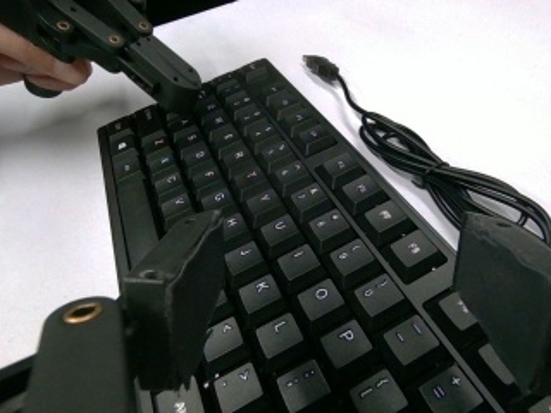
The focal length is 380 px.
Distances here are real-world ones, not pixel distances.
Q: The spot at <431, 248> from the spot at <377, 205>, distance? Use a full sentence.
A: distance from the spot at <431, 248> to the spot at <377, 205> is roughly 3.2 cm
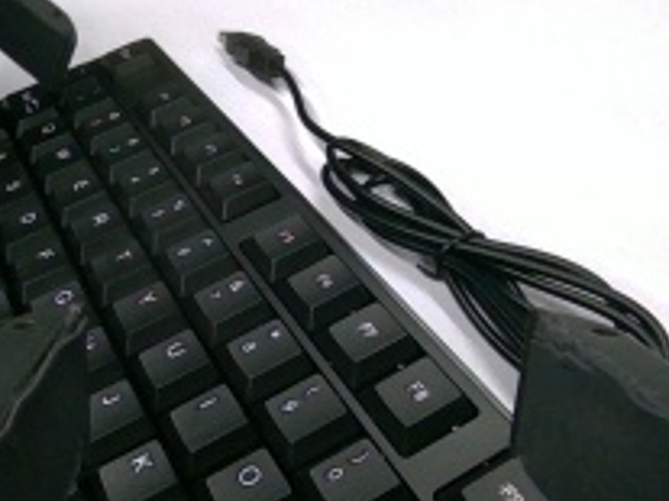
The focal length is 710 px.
Q: The spot at <379, 499> from the spot at <111, 247>, distance? Use a full sentence.
A: distance from the spot at <379, 499> to the spot at <111, 247> is roughly 10.3 cm
